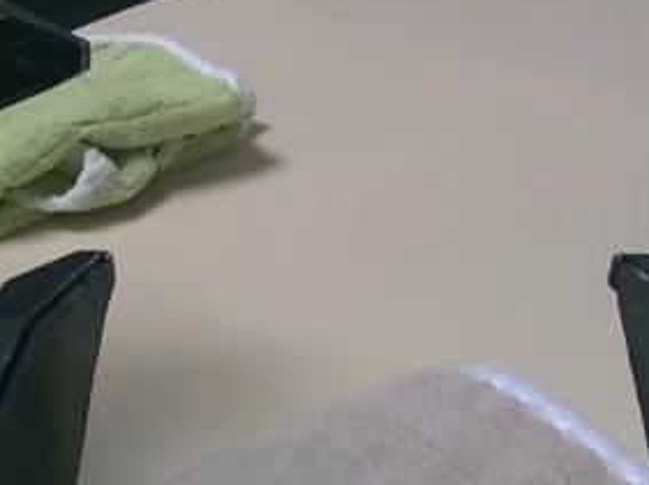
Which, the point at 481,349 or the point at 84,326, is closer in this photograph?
the point at 84,326

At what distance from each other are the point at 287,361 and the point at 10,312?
0.23 metres

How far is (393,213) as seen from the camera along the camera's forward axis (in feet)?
1.40

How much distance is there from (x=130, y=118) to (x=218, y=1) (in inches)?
14.56

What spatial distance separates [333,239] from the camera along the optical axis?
0.40 metres

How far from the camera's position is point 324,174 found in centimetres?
46.1

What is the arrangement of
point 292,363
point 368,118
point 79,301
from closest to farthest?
point 79,301
point 292,363
point 368,118

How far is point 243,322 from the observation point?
13.79 inches

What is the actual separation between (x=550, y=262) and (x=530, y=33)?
322 mm

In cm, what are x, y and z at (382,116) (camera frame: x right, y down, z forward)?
(3.3, -7.2, 52.6)

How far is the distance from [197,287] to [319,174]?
0.12m

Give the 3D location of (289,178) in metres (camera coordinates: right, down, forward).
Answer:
(-0.017, -0.032, 0.456)

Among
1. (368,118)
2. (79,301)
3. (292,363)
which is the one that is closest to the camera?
(79,301)

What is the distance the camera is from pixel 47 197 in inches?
15.87

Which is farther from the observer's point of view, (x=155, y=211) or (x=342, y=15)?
(x=342, y=15)

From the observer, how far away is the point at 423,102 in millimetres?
544

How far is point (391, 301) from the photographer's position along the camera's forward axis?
1.187ft

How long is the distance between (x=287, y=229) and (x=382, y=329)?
86mm

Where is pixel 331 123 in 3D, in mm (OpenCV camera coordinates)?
(4, -68, 520)

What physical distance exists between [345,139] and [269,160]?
4.9 cm

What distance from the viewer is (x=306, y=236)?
0.41 metres

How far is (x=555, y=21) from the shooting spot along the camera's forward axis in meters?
0.69

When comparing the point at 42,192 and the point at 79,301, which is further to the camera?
the point at 42,192
